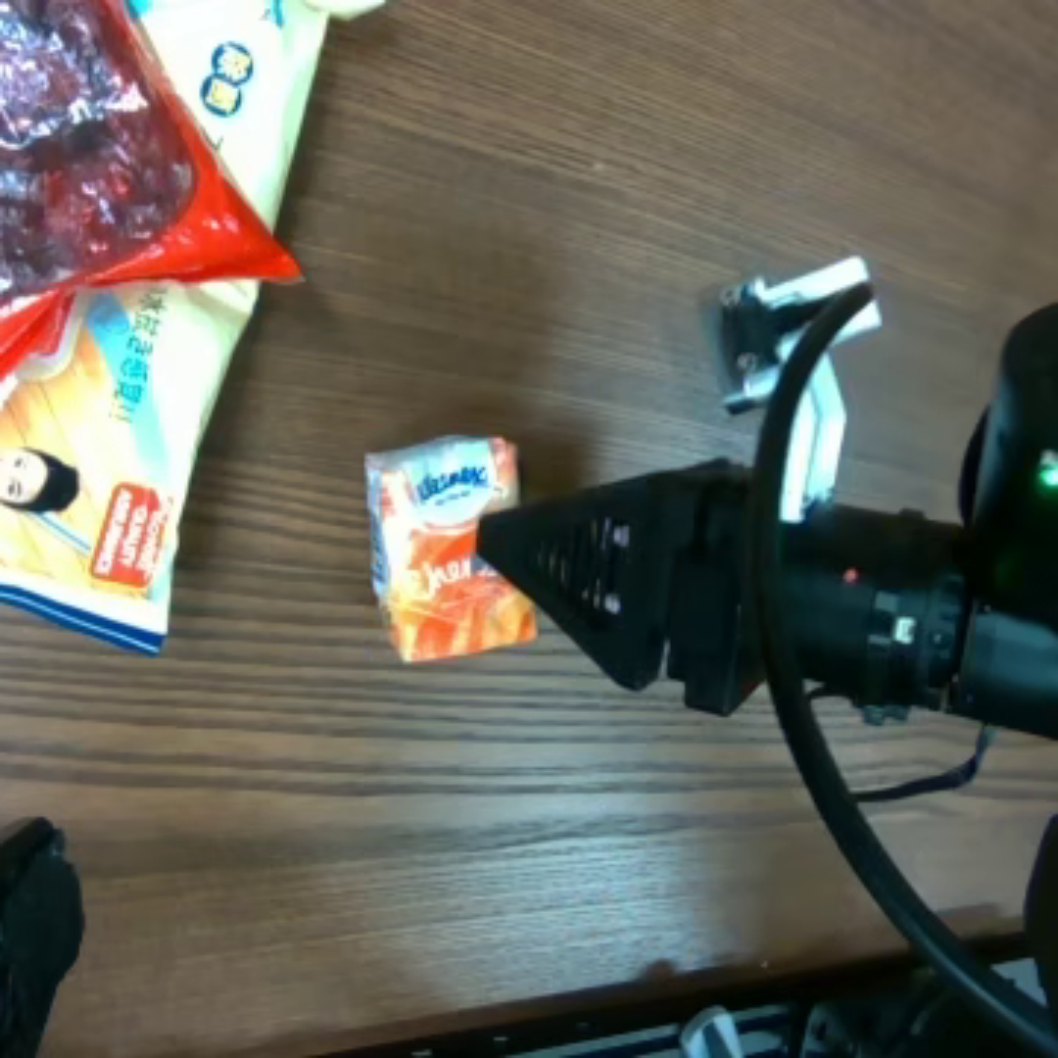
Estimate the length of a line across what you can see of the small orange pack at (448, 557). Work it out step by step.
True size ≈ 7.5 cm
Edges: (436, 442), (459, 653)
Apparent size = √((459 − 436)² + (653 − 442)²) = 212 px
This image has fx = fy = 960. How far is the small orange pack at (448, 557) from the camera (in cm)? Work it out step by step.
Depth = focal length × true size / apparent size = 960 × 7.5 / 212 = 34.0 cm
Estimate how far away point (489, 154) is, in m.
0.337
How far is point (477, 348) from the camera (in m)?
0.349
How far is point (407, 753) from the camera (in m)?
0.366
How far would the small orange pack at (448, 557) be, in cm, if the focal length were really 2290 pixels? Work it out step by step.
Depth = focal length × true size / apparent size = 2290 × 7.5 / 212 = 81.0 cm
